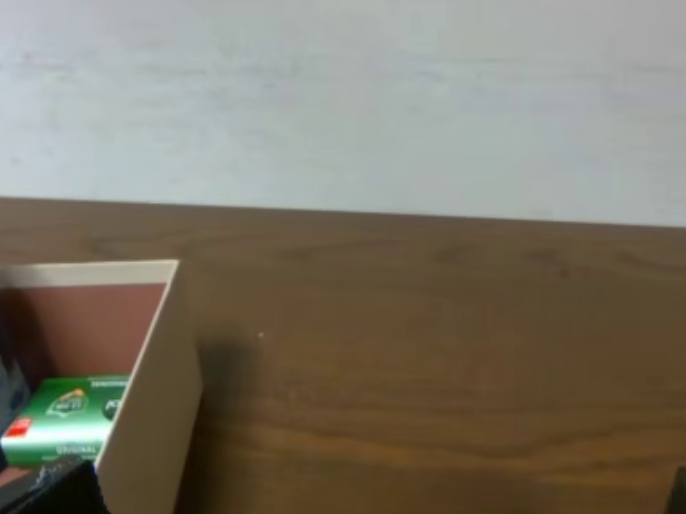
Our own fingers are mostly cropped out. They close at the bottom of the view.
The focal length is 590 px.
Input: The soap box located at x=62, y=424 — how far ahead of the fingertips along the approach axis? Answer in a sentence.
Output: The forward offset of the soap box located at x=62, y=424 from the gripper's fingertips along the gripper's pointing direction is 0.176 metres.
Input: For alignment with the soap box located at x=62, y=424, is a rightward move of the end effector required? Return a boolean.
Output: False
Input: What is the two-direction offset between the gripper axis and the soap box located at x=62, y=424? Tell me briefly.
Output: Move 0.163 metres left and 0.116 metres down.
